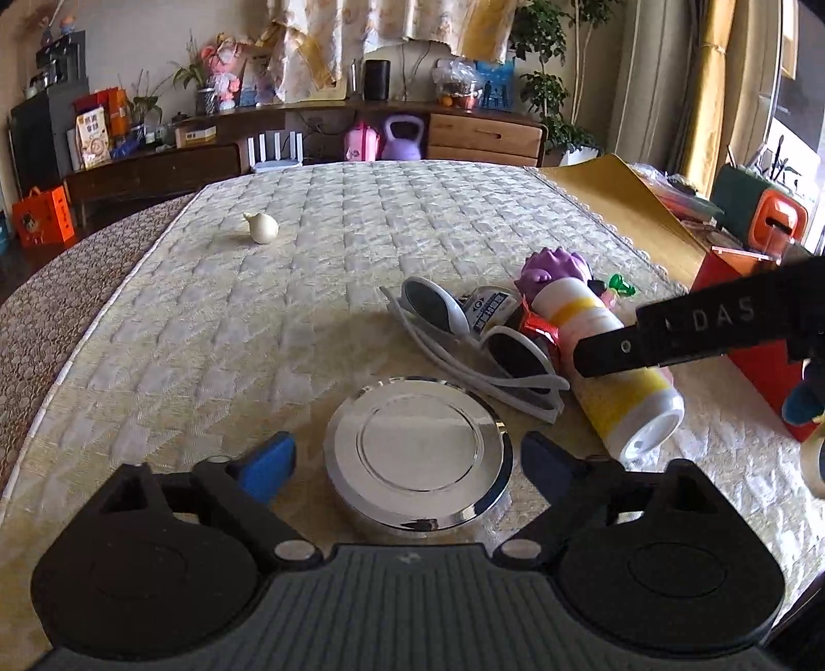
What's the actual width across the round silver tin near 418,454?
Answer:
2.7 inches.
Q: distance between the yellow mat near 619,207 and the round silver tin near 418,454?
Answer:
22.1 inches.
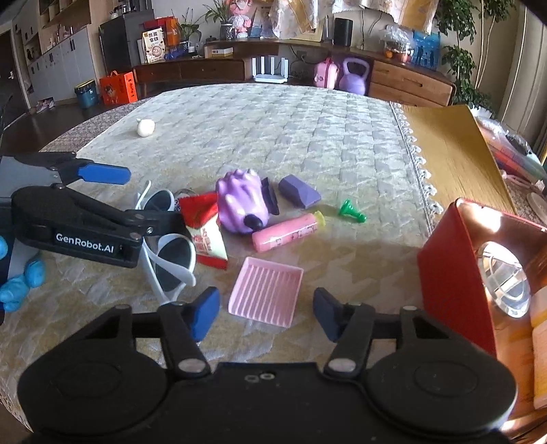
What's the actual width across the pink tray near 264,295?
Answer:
1.7 inches.
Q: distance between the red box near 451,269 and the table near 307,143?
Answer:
9.3 inches.
